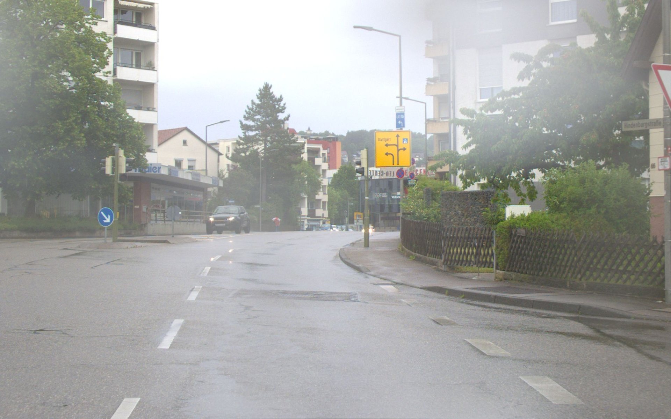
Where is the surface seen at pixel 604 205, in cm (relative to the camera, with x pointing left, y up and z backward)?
(-503, 0, -2220)

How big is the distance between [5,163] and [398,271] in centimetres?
4082

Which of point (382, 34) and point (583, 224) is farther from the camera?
point (382, 34)

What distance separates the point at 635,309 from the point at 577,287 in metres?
2.96

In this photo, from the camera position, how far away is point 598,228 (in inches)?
855

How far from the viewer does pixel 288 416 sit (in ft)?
28.0

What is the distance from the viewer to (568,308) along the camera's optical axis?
1739 cm

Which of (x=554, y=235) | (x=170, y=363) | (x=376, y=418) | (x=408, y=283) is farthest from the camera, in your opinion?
(x=408, y=283)

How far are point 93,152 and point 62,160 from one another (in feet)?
6.96

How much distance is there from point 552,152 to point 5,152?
1409 inches

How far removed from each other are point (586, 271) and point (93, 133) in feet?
144

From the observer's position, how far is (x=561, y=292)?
1931 centimetres

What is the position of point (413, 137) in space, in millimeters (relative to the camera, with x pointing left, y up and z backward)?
(-3276, 2754, -48518)

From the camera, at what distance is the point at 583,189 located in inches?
857

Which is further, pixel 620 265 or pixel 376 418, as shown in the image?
pixel 620 265

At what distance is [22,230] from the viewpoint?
5797 centimetres

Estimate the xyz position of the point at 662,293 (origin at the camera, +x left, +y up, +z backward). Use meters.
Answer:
(-4.96, -1.32, -18.02)

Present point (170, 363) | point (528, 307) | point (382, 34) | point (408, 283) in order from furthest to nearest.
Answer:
point (382, 34), point (408, 283), point (528, 307), point (170, 363)

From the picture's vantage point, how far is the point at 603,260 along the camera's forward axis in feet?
63.2

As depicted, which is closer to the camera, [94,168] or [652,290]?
[652,290]

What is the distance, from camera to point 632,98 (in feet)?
85.3

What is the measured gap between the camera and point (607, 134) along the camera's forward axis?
26.2 m

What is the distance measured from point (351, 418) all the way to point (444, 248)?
18.2 meters
